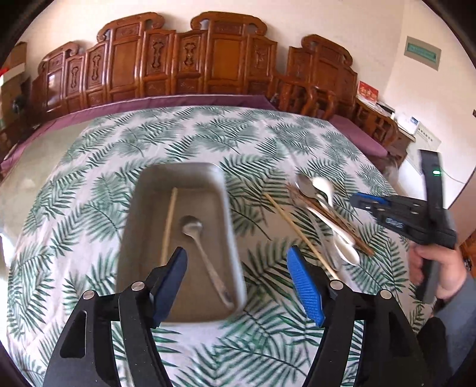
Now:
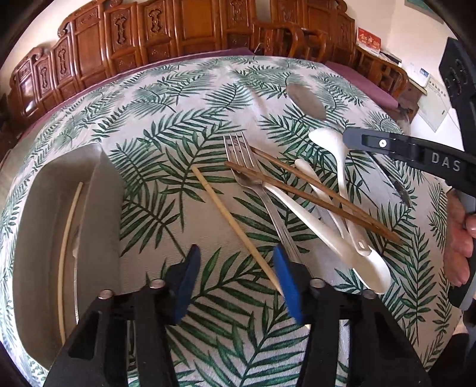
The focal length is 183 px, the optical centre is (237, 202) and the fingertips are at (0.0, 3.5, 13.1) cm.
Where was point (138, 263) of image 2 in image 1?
[243, 242]
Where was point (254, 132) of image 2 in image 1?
[293, 177]
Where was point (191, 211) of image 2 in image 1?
[269, 217]
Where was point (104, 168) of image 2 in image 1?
[223, 183]
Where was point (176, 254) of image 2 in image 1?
[266, 239]
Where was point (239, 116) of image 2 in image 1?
[282, 165]
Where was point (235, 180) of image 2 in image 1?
[291, 203]
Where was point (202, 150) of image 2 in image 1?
[267, 184]
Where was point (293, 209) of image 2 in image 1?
[324, 220]
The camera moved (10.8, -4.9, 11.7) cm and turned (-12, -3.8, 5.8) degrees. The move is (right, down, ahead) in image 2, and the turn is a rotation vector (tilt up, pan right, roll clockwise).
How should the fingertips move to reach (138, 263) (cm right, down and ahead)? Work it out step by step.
In image 1: (243, 242)
Lens distortion: too large to triangulate
Estimated depth ≈ 13.1 cm
Right of the camera ≈ -8.3 cm
Down from the camera ≈ 5.0 cm
Offset = (right, down, depth) − fingertips = (-8.3, 5.0, 13.1) − (0.0, 3.5, 13.1) = (-8.3, 1.5, 0.0) cm
Between the fingers? no
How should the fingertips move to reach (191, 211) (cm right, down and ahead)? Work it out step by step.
In image 1: (269, 217)
Lens distortion: small
With the camera's turn undone = (269, 217) rotated by (12, 3.8, -5.8) degrees = (281, 174)
Shift in x = 281 − 191 = 90 px
Pixels from centre = 281 − 237 = 44 px
Depth = (focal length × move right − pixels from centre × move ahead) / shift = (183 × 10.8 − 44 × 11.7) / 90 = (1976.4 − 514.8) / 90 = 1461.6 / 90 = 16.2 cm
Right of the camera = (x − centre x) × depth / focal length = (191 − 237) × 16.2 / 183 = -4.1 cm
Down from the camera = (y − centre y) × depth / focal length = (211 − 202) × 16.2 / 183 = 0.8 cm
Offset = (right, down, depth) − fingertips = (-4.1, 0.8, 16.2) − (0.0, 3.5, 13.1) = (-4.1, -2.7, 3.1) cm
Between the fingers? no
